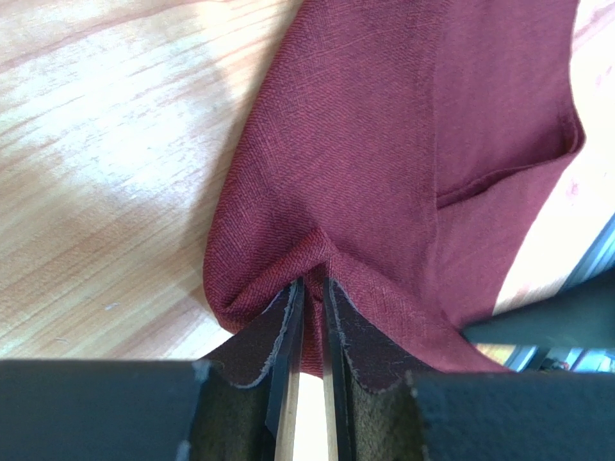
### How far into the scene is the point at column 263, row 92, counting from the camera?
Somewhere near 13.9 cm.

### Of the point at column 189, row 299 and the point at column 10, row 298, which sits deeper in the scene?
the point at column 189, row 299

### Depth reading at the point at column 359, row 106?
Close to 16.7 cm.

### which is deeper the point at column 239, row 155 or the point at column 75, row 439
The point at column 239, row 155 is the more distant one.

### Between the point at column 75, row 439 and the point at column 263, row 92, what's the distance?
Roughly 12.5 cm in a straight line.

### What distance is there between the point at column 239, row 155 and the point at column 189, row 299?
roughly 5.2 cm

### what is distance of the point at column 378, row 299 to the camera
19.9 cm.

